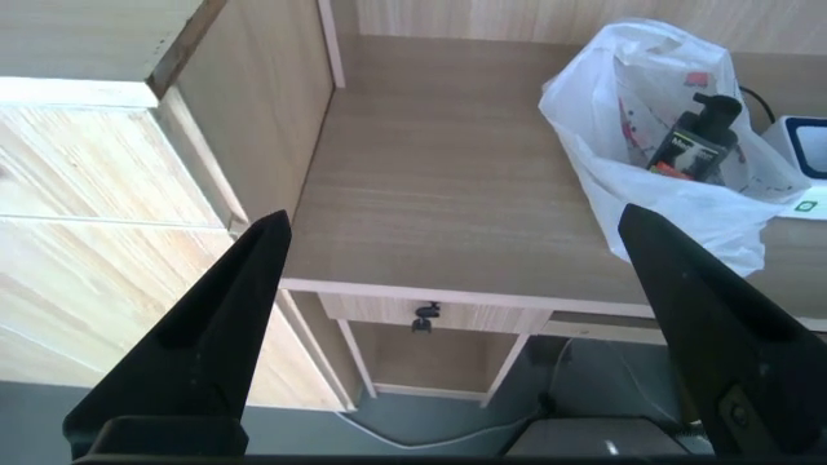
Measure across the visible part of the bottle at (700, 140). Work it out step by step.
Actual size ≈ 5.9 cm
Edge pixels: (676, 123), (725, 157)
Size in the image = √((725 − 676)² + (157 − 123)²) = 60 px
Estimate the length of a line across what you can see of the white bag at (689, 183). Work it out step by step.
Actual size ≈ 31.3 cm
Edge pixels: (597, 35), (746, 274)
Size in the image = √((746 − 597)² + (274 − 35)²) = 282 px
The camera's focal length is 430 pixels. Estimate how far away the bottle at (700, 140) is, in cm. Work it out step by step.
Distance = focal length × actual size / size in the image = 430 × 5.9 / 60 = 42.3 cm
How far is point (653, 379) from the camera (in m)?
1.070
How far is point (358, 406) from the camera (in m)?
1.048
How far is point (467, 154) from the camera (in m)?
0.559
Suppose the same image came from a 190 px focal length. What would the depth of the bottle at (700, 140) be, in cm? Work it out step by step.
Distance = focal length × actual size / size in the image = 190 × 5.9 / 60 = 18.7 cm
